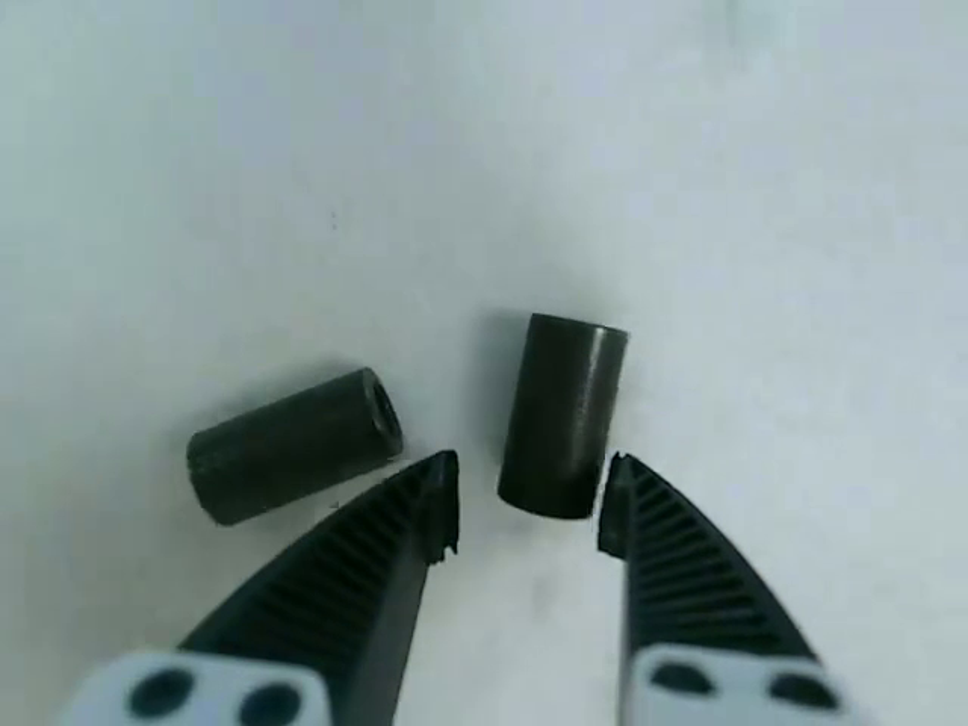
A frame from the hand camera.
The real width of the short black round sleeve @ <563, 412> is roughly 2.0 cm.
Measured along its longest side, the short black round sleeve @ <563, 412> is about 3.9 cm.
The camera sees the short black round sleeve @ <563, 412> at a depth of 13.3 cm.
